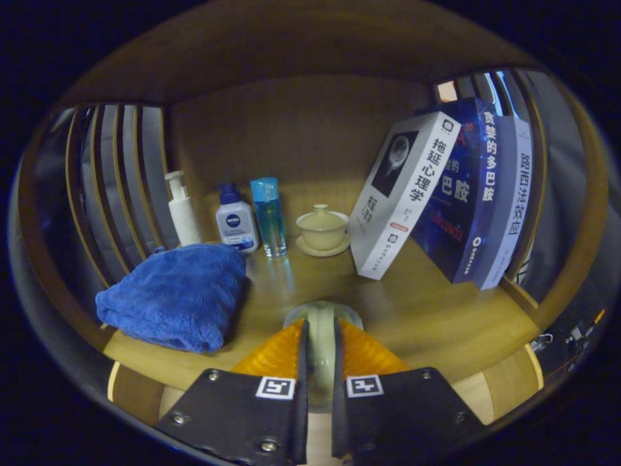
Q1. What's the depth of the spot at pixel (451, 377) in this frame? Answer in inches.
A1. 4.3 in

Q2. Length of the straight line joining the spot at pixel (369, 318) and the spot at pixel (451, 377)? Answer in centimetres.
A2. 11.7 cm

